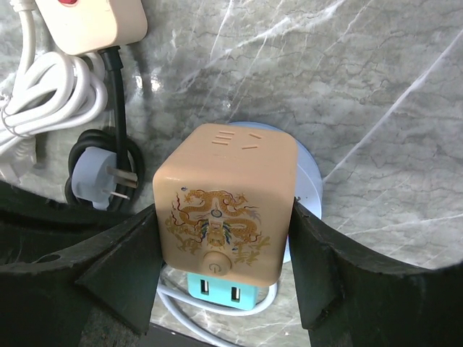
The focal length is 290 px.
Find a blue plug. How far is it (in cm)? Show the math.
Position in the image: (222, 292)
Edge pixels: (188, 284), (256, 299)
Apparent size = √((256 - 188)² + (299 - 284)²) = 70 px
Actual size ≈ 3.7 cm
Depth = focal length · actual size / apparent size = 290 · 3.7 / 70 = 15.3 cm
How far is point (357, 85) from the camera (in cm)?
15.6
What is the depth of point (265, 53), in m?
0.16
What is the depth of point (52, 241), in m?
0.12
